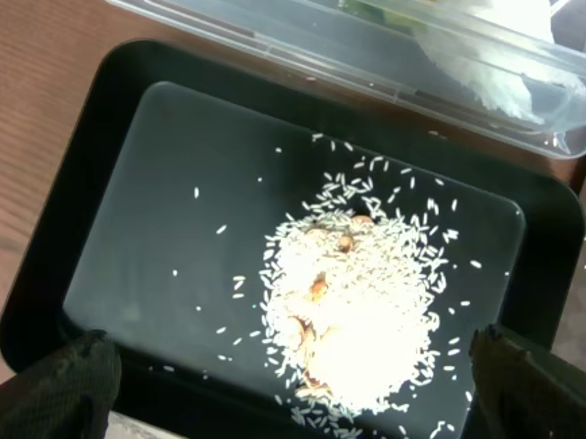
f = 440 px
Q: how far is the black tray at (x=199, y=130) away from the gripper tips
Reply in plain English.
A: About 0.195 m straight-line.
